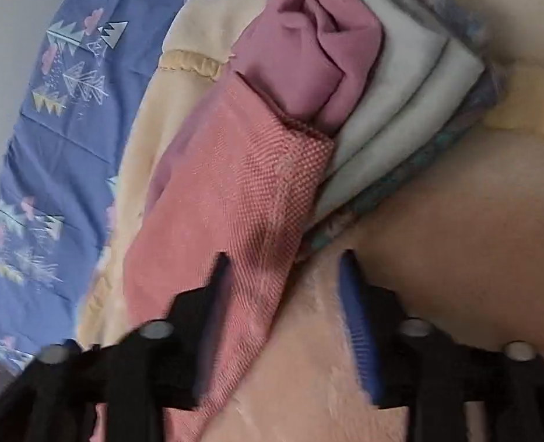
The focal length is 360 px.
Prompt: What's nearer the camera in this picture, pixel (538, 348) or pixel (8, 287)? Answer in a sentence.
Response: Of pixel (538, 348) and pixel (8, 287), the shallower in depth is pixel (538, 348).

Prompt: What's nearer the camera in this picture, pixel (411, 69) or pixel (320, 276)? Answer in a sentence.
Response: Of pixel (411, 69) and pixel (320, 276), the shallower in depth is pixel (411, 69).

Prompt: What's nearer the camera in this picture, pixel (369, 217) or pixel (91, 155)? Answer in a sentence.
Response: Of pixel (369, 217) and pixel (91, 155), the shallower in depth is pixel (369, 217).

